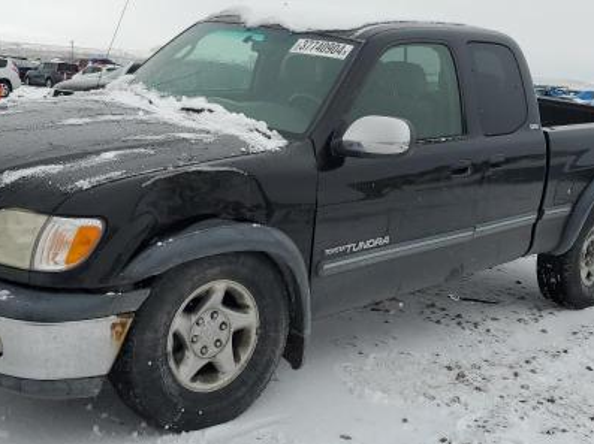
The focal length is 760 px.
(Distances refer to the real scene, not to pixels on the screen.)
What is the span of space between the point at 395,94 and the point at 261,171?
1051 mm

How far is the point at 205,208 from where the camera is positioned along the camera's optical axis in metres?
2.99

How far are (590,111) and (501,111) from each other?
95.9 inches

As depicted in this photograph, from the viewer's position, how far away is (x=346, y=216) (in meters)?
3.53

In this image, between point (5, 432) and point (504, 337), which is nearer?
point (5, 432)

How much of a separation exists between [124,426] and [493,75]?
289cm

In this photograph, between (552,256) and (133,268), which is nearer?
(133,268)

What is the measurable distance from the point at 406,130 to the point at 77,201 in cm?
144

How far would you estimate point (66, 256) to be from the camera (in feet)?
8.74

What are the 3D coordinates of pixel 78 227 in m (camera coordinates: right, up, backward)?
(-0.77, -0.02, -2.66)

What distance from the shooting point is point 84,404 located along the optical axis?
331cm

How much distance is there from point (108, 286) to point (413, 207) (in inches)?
68.0

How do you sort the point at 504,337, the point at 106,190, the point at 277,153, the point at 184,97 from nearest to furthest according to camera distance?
the point at 106,190
the point at 277,153
the point at 184,97
the point at 504,337

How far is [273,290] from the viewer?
10.6ft

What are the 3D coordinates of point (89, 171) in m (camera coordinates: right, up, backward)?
(-0.77, 0.19, -2.80)

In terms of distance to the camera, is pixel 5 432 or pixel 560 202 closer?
pixel 5 432

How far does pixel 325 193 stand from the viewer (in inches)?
134

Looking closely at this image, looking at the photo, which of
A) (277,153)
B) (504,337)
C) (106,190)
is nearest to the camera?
(106,190)

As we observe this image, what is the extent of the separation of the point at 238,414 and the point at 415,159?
1.53 m

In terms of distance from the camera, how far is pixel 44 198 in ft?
8.76

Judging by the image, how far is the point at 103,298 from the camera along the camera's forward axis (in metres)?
2.71

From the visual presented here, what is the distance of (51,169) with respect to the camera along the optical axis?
280 cm

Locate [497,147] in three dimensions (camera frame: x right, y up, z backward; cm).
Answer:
(113, 42, -437)
